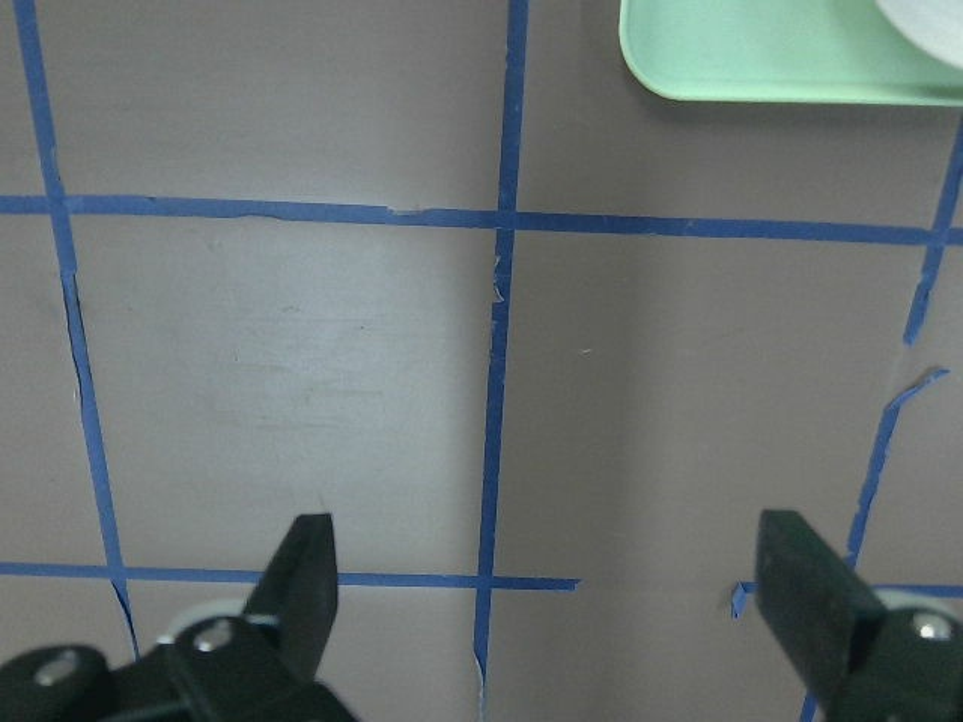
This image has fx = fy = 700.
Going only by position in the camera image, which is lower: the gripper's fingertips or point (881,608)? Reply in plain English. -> In the camera image, point (881,608) appears lower than the gripper's fingertips.
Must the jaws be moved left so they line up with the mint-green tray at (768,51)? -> No
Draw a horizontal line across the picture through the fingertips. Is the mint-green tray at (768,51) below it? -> No.
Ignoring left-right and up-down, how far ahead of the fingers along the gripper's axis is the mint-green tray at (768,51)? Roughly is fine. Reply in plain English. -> Counting only the direction the gripper points, the mint-green tray at (768,51) is ahead of the jaw tips by 9 inches.
